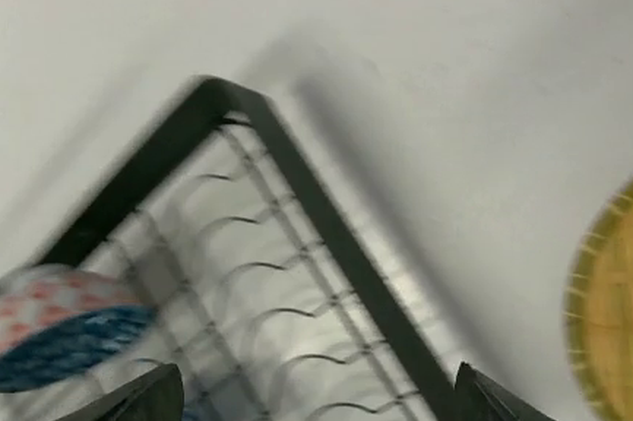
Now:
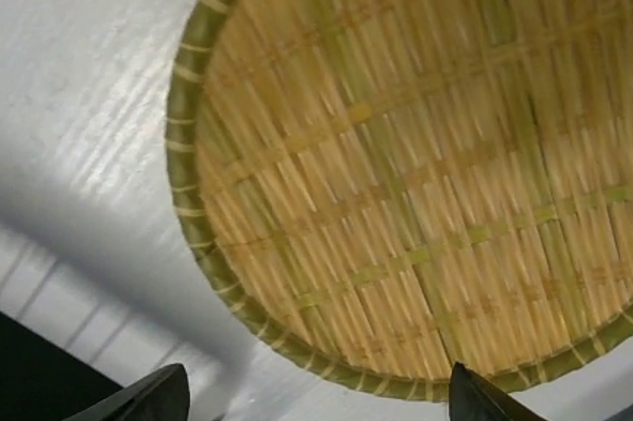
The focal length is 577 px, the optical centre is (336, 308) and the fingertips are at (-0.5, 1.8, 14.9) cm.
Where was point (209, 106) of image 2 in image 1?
[620, 233]
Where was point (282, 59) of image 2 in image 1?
out of view
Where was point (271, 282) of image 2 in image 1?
[609, 359]
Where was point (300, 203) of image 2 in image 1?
out of view
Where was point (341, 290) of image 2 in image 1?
out of view
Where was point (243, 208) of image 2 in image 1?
[612, 302]
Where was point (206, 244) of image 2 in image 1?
[577, 316]
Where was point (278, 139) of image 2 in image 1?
out of view
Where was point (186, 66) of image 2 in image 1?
[618, 207]
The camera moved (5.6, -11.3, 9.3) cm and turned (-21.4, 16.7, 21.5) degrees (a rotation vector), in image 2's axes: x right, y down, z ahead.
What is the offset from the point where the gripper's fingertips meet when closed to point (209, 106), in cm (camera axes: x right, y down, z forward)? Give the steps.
Same point in image 1: (620, 233)
Lens distortion: small
With the camera's turn undone = (620, 233) rotated by (21.4, -16.7, -21.5) degrees = (371, -66)
Parallax in y = -66 − 106 = -172 px
Pixels from centre = -66 − 308 = -374 px
Depth = (focal length × move down − pixels from centre × move ahead) / parallax = (577 × (-11.3) − (-374) × 9.3) / (-172) = (-6520.1 − (-3478.2)) / (-172) = -3041.9 / (-172) = 17.7 cm
Right of the camera = (x − centre x) × depth / focal length = (209 − 336) × 17.7 / 577 = -3.9 cm
Down from the camera = (y − centre y) × depth / focal length = (106 − 308) × 17.7 / 577 = -6.2 cm
From the fingertips = (right, down, depth) − fingertips = (-3.9, -6.2, 17.7) − (-0.5, 1.8, 14.9) = (-3.4, -8.0, 2.8) cm
Would the fingertips close on that exact spot? no
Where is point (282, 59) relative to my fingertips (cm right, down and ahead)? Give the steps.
Same point in image 1: out of view, so can't triangulate
Estimated depth ≈ 17.1 cm
Right of the camera = (x − centre x) × depth / focal length = (282 − 336) × 17.1 / 577 = -1.6 cm
Down from the camera = (y − centre y) × depth / focal length = (59 − 308) × 17.1 / 577 = -7.4 cm
From the fingertips = (right, down, depth) − fingertips = (-1.6, -7.4, 17.1) − (-0.5, 1.8, 14.9) = (-1.1, -9.2, 2.2) cm
Would the fingertips close on that exact spot? no
